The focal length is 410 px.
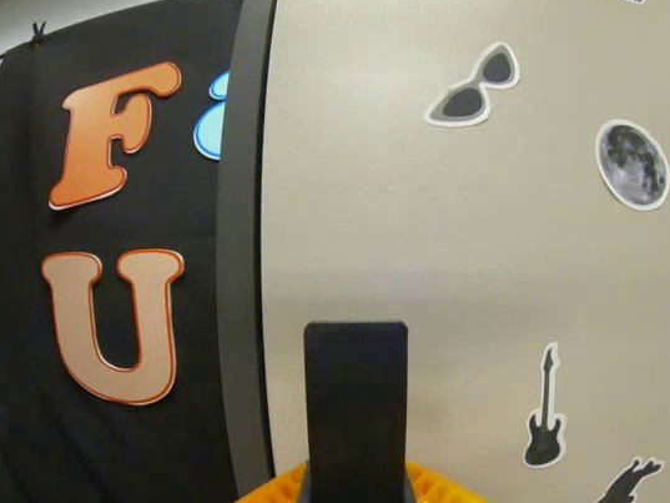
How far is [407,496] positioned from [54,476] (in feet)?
2.545

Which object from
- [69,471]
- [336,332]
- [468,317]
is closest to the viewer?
[336,332]

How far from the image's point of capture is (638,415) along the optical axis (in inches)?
5.76

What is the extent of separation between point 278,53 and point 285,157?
63 millimetres

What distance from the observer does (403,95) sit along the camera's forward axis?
0.531 feet

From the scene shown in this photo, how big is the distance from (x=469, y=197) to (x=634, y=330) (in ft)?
0.363

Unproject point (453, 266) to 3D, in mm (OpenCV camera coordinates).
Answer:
(47, 6, 155)

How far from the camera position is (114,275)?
688 millimetres

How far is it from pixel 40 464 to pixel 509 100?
868 mm

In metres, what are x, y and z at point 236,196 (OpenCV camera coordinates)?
(-0.041, -0.026, 0.162)

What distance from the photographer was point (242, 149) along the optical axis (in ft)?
0.536

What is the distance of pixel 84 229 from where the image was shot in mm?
707

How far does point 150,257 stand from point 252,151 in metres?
0.615

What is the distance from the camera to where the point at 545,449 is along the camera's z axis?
0.483ft

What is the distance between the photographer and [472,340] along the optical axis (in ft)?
0.500

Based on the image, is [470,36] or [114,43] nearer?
[470,36]

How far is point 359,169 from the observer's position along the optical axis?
0.160 meters

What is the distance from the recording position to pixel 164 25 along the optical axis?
30.00 inches

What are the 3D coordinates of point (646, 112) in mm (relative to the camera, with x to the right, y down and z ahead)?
(168, -92, 158)

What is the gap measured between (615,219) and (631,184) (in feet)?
0.082

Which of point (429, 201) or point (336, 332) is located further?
point (429, 201)

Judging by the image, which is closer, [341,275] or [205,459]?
[341,275]

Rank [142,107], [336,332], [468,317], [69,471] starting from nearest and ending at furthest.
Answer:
[336,332], [468,317], [69,471], [142,107]
